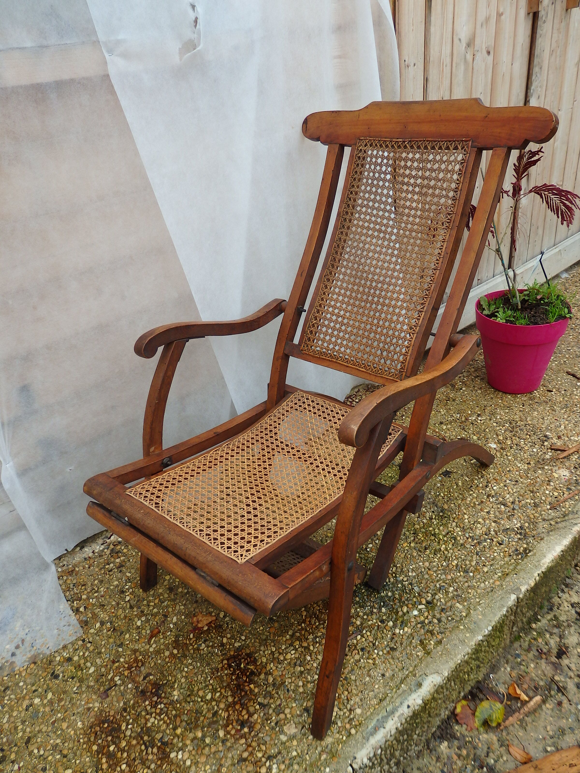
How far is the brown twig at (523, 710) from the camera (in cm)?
115.8
